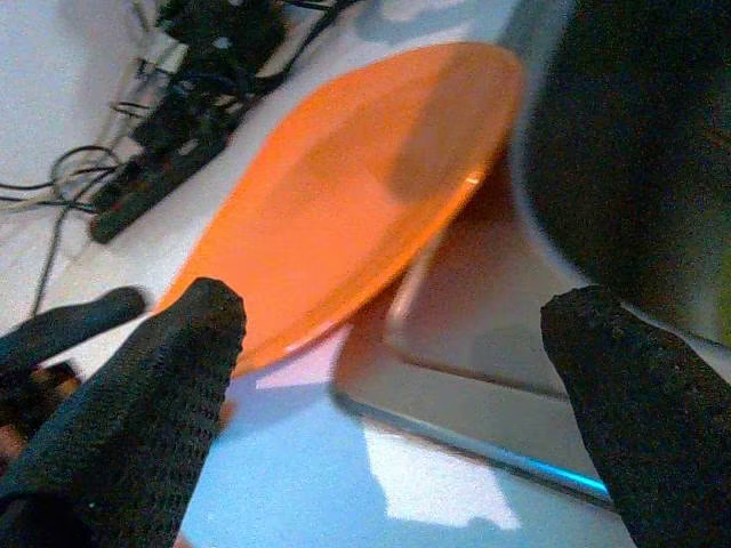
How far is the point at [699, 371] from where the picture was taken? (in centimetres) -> 6.5 cm.
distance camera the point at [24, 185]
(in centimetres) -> 63.2 cm.
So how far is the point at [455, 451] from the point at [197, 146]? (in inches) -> 18.4 in.
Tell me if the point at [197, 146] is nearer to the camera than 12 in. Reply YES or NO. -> NO.
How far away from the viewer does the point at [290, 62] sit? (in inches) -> 19.4 in.
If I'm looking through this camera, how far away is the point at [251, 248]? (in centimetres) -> 29.0 cm.
